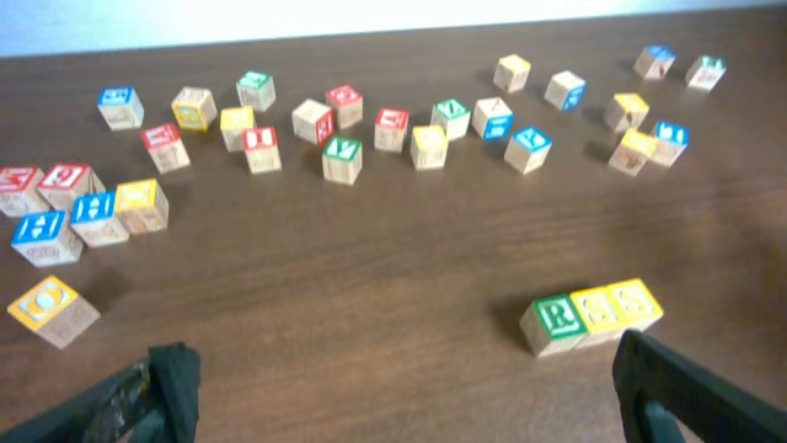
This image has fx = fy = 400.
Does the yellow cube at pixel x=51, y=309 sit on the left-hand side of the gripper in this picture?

yes

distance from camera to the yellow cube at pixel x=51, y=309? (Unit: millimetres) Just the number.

259

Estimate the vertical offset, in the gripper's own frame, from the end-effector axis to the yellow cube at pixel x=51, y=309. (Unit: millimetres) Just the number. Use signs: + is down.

93

